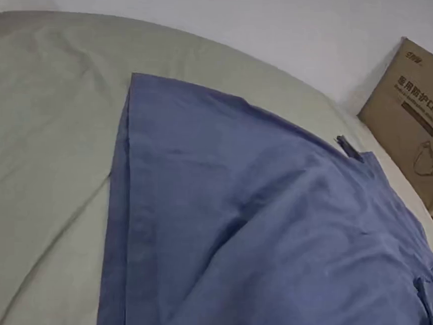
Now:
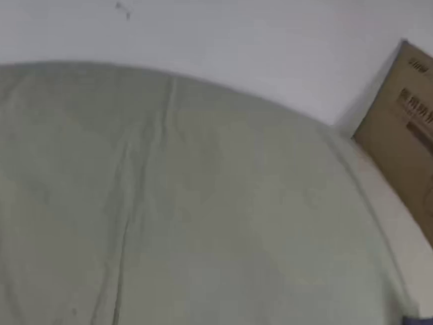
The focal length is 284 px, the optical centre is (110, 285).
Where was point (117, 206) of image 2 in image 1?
[165, 74]
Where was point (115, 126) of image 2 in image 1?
[160, 49]
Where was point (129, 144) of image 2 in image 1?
[171, 57]
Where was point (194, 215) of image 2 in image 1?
[215, 89]
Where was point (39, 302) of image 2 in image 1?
[117, 90]
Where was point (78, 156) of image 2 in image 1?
[136, 53]
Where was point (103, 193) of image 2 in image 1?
[155, 68]
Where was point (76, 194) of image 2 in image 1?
[137, 64]
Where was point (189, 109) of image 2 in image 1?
[215, 55]
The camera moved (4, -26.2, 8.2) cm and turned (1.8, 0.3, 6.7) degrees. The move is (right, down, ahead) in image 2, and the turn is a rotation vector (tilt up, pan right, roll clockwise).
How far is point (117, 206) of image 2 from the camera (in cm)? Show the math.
Match in image 1: (165, 74)
Lens distortion: too large to triangulate
Estimated depth ≈ 31.5 cm
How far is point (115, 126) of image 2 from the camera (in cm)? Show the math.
Match in image 1: (160, 49)
Lens distortion: too large to triangulate
Estimated depth ≈ 41.8 cm
